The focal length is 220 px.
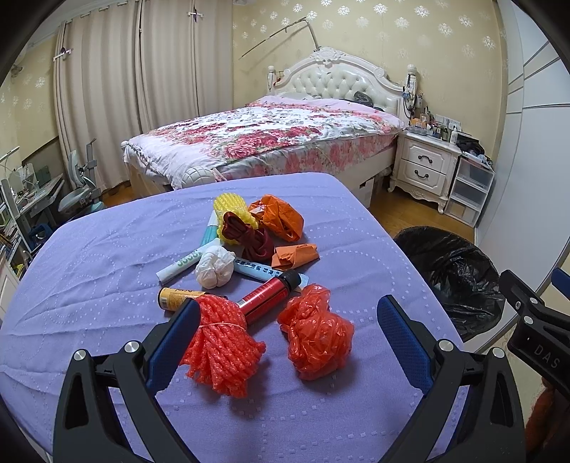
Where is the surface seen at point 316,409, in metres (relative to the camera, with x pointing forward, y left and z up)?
(0.125, -0.021, -0.126)

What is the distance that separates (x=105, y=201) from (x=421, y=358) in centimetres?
292.4

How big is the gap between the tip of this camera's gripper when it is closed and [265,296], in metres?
0.06

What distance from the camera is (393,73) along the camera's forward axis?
56.90 inches

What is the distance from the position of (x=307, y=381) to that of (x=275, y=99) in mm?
2522

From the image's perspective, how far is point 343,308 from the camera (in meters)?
0.20

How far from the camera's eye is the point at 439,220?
4.609 feet

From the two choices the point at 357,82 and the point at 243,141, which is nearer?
the point at 243,141

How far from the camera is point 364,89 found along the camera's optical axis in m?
1.68

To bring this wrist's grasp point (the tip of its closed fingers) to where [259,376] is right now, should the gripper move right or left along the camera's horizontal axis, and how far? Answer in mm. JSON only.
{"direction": "left", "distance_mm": 22}

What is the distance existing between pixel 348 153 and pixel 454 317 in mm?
919

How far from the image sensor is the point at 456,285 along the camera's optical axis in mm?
371

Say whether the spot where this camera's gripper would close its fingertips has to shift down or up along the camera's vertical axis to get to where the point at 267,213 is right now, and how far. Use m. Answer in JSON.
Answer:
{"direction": "up", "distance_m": 0.066}

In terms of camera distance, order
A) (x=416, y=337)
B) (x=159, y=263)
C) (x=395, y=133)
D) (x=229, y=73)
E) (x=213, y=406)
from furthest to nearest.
1. (x=229, y=73)
2. (x=395, y=133)
3. (x=159, y=263)
4. (x=213, y=406)
5. (x=416, y=337)

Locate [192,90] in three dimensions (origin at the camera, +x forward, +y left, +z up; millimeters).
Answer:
(2162, 1252, 1937)

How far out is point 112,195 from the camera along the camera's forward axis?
2023 millimetres

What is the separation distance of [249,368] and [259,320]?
0.06 m

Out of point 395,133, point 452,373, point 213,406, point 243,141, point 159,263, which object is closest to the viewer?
point 452,373

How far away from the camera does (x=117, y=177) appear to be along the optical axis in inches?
79.35

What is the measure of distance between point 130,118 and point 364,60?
264.0 cm

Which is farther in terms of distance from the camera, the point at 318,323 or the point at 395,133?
the point at 395,133

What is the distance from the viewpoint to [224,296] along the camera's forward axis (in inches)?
7.73

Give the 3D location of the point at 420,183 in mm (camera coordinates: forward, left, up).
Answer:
(1494, -1066, 449)

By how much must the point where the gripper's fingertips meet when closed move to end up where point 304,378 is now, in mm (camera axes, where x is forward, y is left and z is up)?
(9, -12, -70)

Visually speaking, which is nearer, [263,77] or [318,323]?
[318,323]

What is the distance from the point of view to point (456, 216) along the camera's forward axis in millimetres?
1410

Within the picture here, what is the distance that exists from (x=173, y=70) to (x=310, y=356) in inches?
122.08
